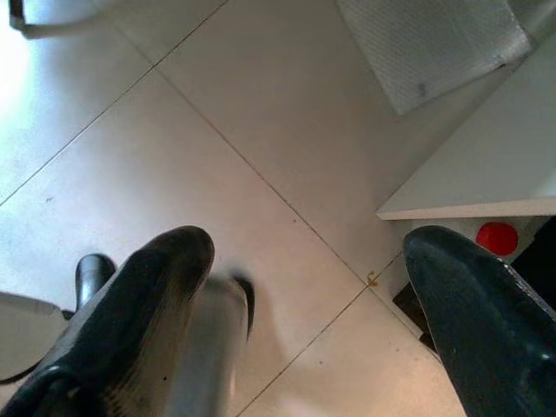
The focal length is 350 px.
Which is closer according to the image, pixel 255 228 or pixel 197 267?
pixel 197 267

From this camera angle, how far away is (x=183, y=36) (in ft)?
1.976

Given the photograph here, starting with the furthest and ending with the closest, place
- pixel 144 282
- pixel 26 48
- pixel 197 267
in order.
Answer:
pixel 26 48 → pixel 197 267 → pixel 144 282

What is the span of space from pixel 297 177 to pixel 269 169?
0.050 m

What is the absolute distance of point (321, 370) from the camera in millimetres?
623

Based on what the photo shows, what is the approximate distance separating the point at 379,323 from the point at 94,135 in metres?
0.595

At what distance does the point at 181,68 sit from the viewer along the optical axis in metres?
0.604

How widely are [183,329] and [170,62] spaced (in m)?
0.607

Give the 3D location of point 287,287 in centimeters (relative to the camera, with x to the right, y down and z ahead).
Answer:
(1.8, 15.1, 61.2)

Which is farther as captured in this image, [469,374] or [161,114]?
[161,114]

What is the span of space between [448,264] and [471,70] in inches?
25.45

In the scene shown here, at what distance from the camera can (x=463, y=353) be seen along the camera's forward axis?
2.87 inches

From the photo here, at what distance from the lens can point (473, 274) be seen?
2.77 inches

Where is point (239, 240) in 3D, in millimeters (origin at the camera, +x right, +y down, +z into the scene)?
(-65, 66, 607)

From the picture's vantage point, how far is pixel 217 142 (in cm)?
60.6

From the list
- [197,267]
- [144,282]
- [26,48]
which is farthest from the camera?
[26,48]

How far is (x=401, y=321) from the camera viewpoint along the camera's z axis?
24.68 inches

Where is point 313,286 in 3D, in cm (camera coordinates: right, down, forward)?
(6.4, 14.8, 61.5)

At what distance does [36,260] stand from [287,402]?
501mm

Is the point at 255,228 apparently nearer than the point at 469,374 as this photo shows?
No

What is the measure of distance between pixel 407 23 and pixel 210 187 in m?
0.440

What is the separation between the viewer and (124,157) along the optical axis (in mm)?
596

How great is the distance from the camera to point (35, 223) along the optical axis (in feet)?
1.937
